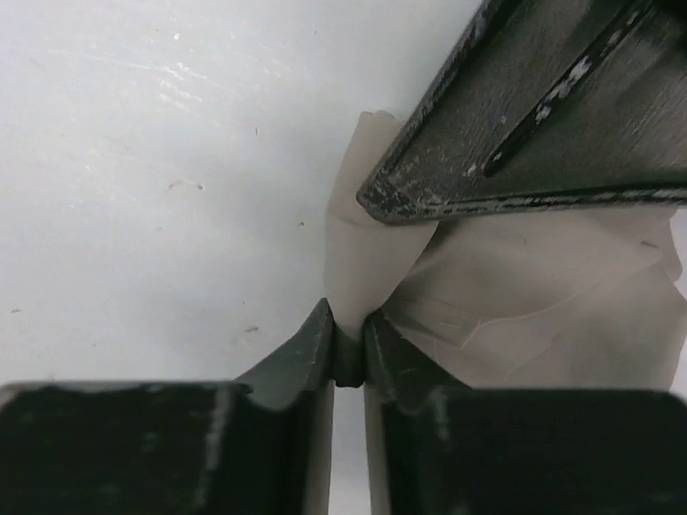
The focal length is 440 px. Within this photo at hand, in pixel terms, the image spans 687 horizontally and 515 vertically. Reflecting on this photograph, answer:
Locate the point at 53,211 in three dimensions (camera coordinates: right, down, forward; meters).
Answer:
(-0.085, -0.013, 0.130)

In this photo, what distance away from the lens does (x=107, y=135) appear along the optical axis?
0.13m

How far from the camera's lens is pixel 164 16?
0.400 ft

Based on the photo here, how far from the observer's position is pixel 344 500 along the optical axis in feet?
0.58

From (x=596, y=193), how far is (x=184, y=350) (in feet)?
0.42

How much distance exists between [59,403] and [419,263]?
0.425ft

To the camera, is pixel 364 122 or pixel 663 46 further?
pixel 364 122

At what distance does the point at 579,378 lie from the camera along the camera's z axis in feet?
0.57

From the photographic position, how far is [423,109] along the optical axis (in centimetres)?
10.6

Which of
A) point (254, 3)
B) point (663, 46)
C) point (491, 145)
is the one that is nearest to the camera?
point (663, 46)

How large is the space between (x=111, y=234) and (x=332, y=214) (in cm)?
6.9

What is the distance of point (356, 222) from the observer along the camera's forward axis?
0.15 metres

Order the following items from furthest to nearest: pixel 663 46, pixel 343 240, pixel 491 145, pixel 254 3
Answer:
pixel 343 240
pixel 254 3
pixel 491 145
pixel 663 46

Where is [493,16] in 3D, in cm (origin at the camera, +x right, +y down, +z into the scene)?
(3.0, -4.9, 8.7)

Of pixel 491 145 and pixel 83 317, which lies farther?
pixel 83 317

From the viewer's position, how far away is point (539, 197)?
0.337ft

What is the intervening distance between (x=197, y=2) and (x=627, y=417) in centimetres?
13.8

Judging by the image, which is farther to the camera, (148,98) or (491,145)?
(148,98)

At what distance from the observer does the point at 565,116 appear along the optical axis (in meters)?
0.09

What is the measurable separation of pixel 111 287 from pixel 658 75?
15.1cm

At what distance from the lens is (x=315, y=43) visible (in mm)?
131

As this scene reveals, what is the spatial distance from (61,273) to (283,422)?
0.399 ft

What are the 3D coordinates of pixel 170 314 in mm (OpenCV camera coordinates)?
(-56, 19, 144)
